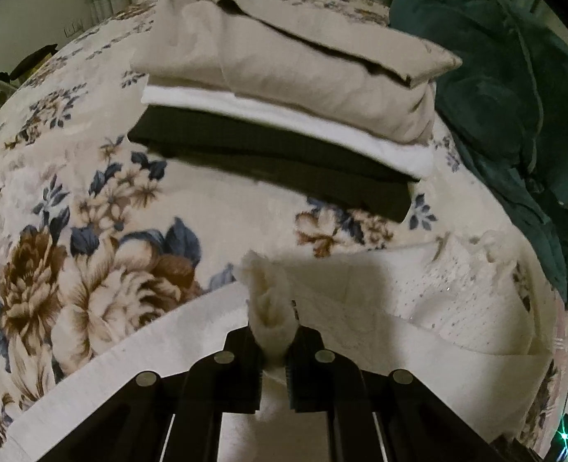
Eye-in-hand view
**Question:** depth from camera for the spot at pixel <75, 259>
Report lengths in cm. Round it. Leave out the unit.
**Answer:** 19

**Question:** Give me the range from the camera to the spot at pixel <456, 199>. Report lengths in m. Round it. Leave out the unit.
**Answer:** 0.30

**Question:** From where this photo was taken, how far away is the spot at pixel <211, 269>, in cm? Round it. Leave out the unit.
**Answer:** 22

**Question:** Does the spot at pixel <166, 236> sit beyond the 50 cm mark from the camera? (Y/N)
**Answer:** N

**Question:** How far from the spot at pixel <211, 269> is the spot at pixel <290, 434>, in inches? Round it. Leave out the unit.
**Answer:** 6

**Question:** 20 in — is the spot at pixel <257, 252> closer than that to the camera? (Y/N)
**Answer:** Y

